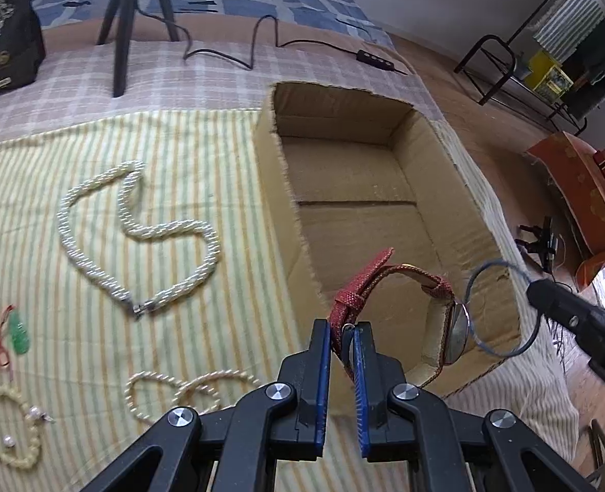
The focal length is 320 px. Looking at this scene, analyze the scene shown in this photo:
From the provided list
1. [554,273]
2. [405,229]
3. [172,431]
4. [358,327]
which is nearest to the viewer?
[172,431]

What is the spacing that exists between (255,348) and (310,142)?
199 millimetres

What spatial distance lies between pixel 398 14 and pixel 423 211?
5.734ft

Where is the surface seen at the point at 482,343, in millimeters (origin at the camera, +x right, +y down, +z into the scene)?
(150, 84, 226)

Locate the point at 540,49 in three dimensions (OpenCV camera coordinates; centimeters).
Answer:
(156.2, -136.9, 136.9)

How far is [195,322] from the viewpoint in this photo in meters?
0.20

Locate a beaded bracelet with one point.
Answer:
(14, 423)

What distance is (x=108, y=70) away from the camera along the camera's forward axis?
0.28 metres

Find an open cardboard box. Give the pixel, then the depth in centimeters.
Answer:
(282, 182), 19.7 centimeters

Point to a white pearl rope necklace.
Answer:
(133, 229)

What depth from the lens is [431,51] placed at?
63.61 inches

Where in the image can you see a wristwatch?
(456, 330)

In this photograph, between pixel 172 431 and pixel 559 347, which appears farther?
pixel 559 347

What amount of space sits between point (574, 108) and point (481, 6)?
3.494ft

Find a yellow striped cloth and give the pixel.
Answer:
[31, 285]

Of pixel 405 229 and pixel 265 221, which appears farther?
pixel 405 229

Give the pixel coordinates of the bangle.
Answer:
[501, 308]

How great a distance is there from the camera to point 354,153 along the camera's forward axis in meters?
0.31

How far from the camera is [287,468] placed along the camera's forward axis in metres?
0.17

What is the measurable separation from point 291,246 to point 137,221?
12.1 centimetres

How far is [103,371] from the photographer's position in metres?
0.16

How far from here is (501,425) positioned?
0.06 meters

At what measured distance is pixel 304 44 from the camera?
1.376 ft
